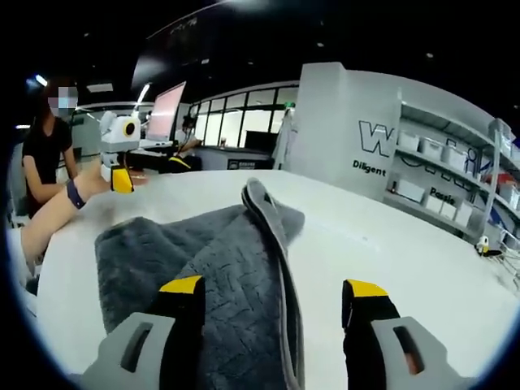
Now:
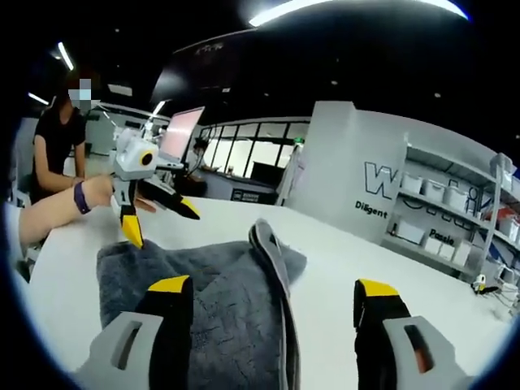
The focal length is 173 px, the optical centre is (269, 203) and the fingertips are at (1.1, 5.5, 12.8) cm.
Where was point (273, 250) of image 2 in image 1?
[268, 208]
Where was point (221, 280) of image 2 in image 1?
[215, 244]
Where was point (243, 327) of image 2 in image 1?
[239, 289]
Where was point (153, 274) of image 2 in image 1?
[149, 248]
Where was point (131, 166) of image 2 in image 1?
[116, 139]
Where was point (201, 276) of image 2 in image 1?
[197, 243]
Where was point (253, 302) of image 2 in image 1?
[250, 263]
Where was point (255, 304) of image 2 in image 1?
[252, 264]
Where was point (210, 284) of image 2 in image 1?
[204, 248]
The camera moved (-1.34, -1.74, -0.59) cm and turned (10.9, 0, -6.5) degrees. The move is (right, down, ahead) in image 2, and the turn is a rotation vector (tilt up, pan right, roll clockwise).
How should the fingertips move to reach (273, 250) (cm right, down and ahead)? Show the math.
Same point in image 1: (268, 208)
Lens distortion: small
Corrected for the turn = (268, 208) rotated by (-10.9, 0, 6.5) degrees = (266, 241)
Disparity in y = 241 - 250 = -9 px, too small to triangulate
Depth ~ 28.3 cm
Right of the camera ~ 0.8 cm
Down from the camera ~ 7.8 cm
From the fingertips = (right, down, depth) - fingertips = (0.8, 7.8, 28.3) - (1.1, 5.5, 12.8) = (-0.3, 2.3, 15.5) cm
Between the fingers? no
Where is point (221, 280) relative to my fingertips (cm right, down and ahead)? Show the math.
Same point in image 1: (215, 244)
Lens distortion: too large to triangulate
Depth ~ 18.0 cm
Right of the camera ~ -5.5 cm
Down from the camera ~ 8.9 cm
From the fingertips = (right, down, depth) - fingertips = (-5.5, 8.9, 18.0) - (1.1, 5.5, 12.8) = (-6.6, 3.4, 5.2) cm
Between the fingers? no
